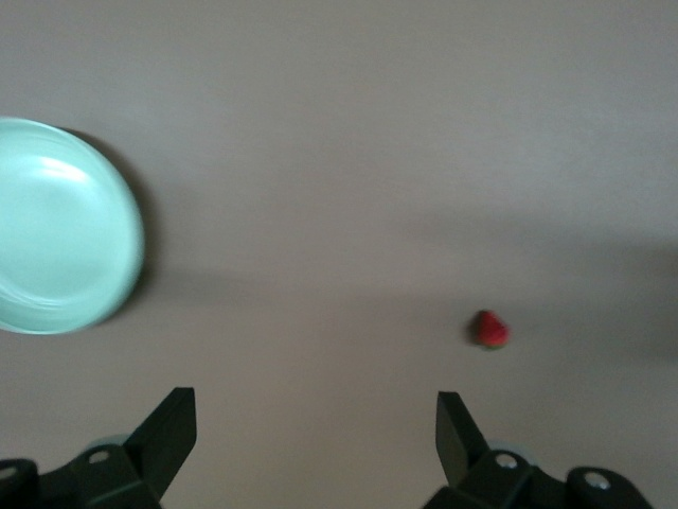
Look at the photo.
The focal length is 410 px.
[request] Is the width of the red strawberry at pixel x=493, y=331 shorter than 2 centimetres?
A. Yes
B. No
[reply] B. No
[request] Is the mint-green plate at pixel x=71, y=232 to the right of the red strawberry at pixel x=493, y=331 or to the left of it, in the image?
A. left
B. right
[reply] A. left
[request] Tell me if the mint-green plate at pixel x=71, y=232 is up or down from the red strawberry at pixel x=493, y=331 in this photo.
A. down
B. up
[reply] B. up
